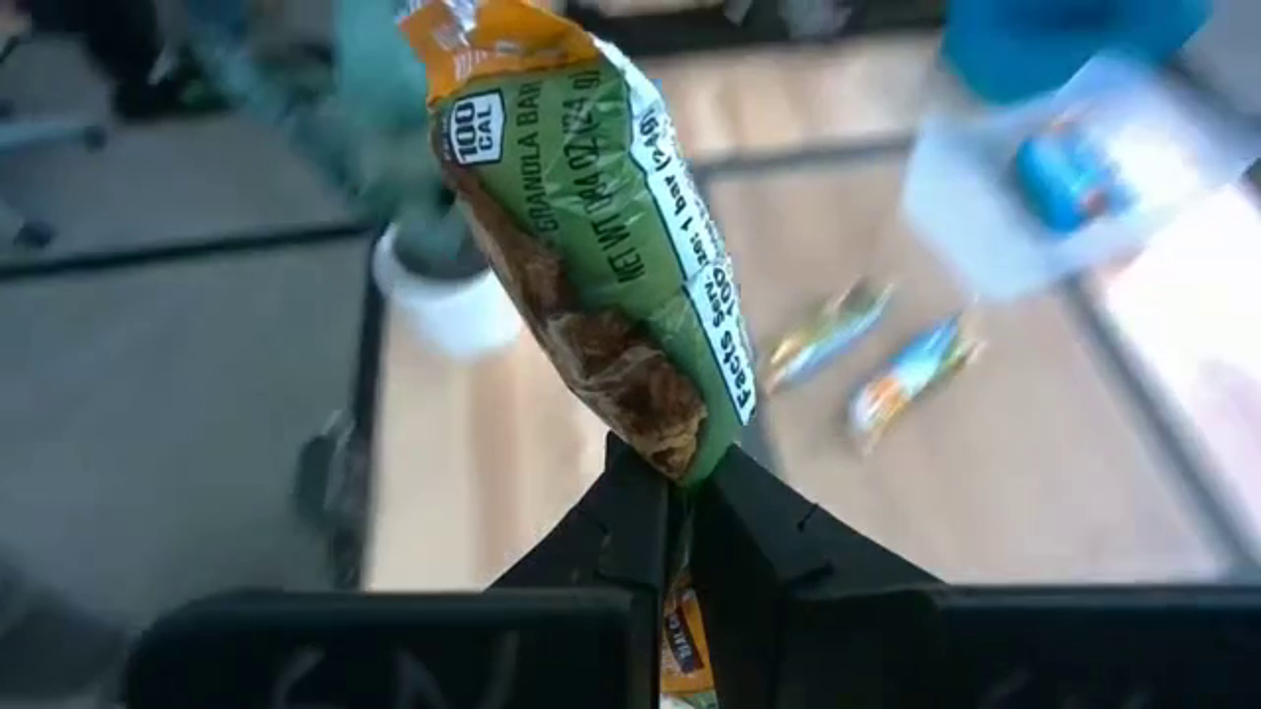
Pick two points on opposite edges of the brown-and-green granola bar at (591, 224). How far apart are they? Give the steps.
Physical size ~ 2.8 cm
Edge pixels: (493, 269), (690, 179)
Size in pixels = sqrt((690 - 493)**2 + (269 - 179)**2) = 217 px
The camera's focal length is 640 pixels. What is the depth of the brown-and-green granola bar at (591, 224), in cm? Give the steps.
Distance = focal length * physical size / size in pixels = 640 * 2.8 / 217 = 8.3 cm
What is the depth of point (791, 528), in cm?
7.0
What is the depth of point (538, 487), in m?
0.42
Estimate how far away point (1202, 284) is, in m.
0.48
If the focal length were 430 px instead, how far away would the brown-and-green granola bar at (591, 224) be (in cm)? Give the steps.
Distance = focal length * physical size / size in pixels = 430 * 2.8 / 217 = 5.5 cm
